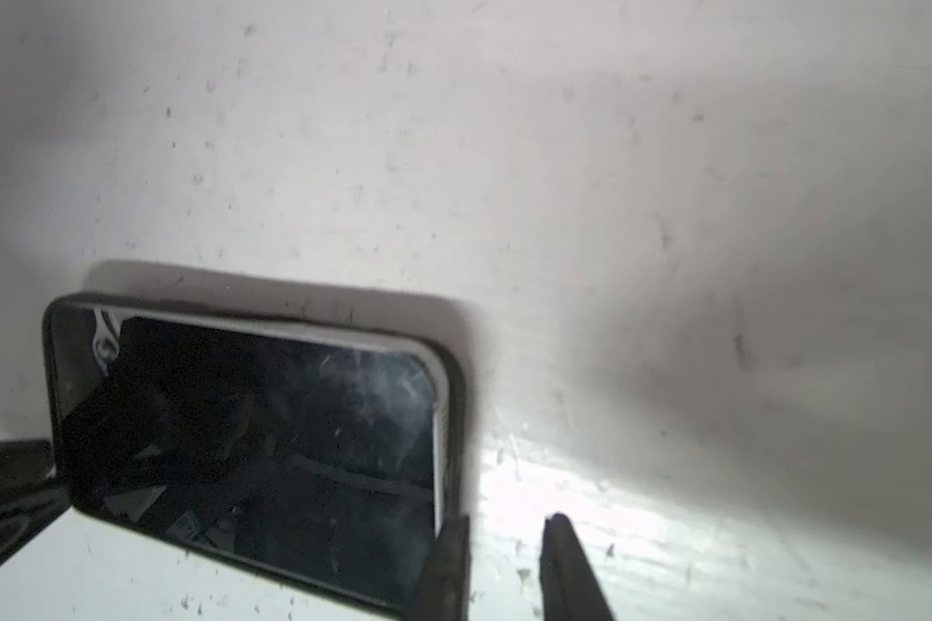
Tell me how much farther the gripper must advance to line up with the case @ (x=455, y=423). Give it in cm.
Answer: 4.5 centimetres.
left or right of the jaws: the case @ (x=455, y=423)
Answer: Left.
